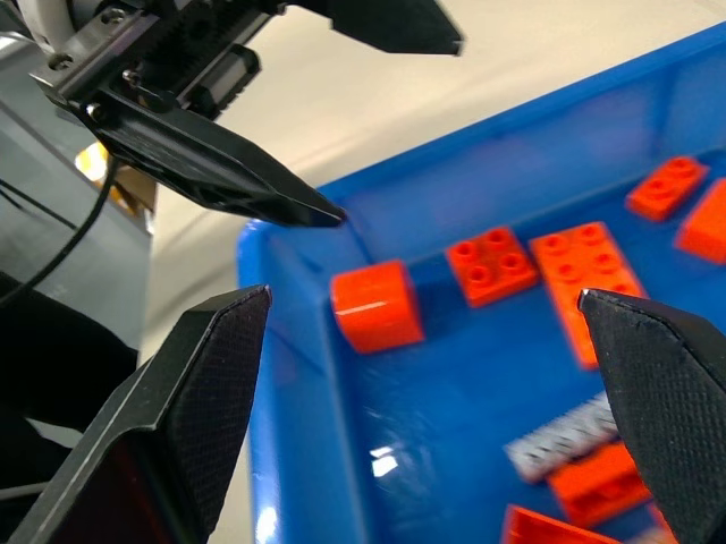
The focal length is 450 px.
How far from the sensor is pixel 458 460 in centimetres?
16.6

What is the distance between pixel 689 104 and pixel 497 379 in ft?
0.469

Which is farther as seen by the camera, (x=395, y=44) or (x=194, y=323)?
(x=395, y=44)

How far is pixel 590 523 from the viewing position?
13.9 cm

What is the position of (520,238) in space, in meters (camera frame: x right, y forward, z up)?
(0.076, 0.210, 0.015)

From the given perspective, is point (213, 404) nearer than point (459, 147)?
Yes

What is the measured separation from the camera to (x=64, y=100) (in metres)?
0.112

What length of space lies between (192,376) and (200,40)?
4.43 inches

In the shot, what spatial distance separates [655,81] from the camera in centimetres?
17.9

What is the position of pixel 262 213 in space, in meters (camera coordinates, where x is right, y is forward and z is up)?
(-0.025, 0.118, 0.015)

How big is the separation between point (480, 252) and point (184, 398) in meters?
0.163

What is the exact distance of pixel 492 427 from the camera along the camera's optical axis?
169 mm

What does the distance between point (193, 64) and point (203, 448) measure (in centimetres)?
11.8

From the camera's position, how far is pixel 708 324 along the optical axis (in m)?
0.073

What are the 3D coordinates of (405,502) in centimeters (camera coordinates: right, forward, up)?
(1.7, 16.4, -8.5)

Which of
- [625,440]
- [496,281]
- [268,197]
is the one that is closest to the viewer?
[625,440]

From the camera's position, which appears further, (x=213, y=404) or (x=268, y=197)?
(x=268, y=197)

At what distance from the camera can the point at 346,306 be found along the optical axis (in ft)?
0.609

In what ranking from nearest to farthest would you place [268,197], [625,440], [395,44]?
[625,440] < [268,197] < [395,44]

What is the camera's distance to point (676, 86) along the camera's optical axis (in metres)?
0.182

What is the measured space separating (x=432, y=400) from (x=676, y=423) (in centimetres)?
11.9

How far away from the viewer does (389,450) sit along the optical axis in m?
0.176

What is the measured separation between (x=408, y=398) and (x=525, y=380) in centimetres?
4.7
